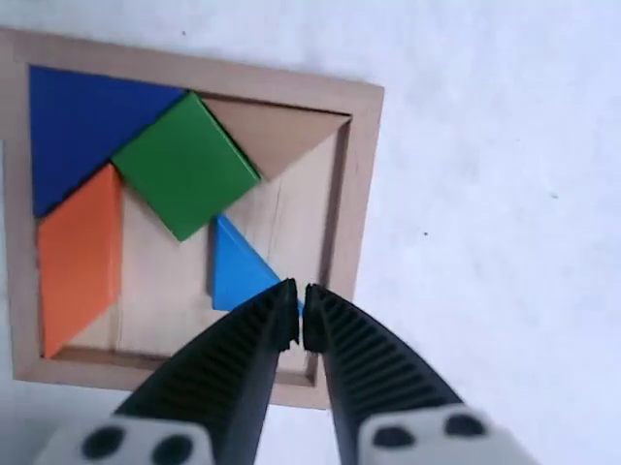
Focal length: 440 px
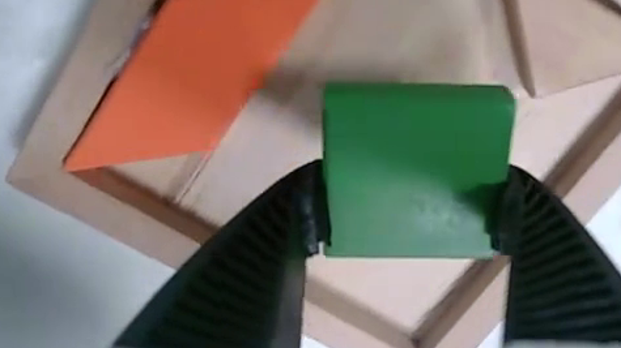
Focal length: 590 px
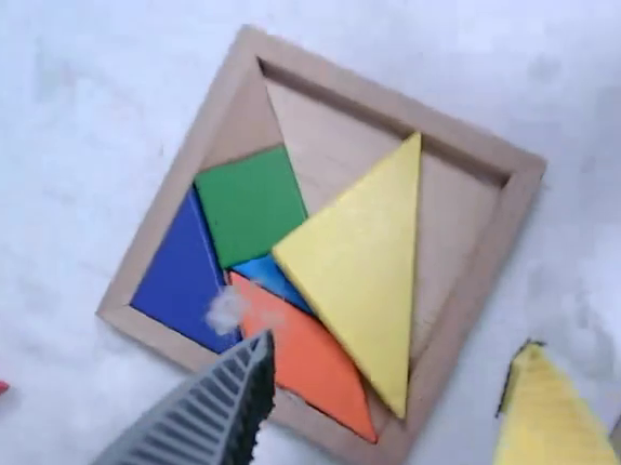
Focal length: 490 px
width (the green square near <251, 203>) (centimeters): 3
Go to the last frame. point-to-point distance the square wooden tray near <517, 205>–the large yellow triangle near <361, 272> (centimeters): 5
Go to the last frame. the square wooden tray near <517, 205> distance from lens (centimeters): 16
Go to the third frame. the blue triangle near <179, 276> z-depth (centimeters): 17
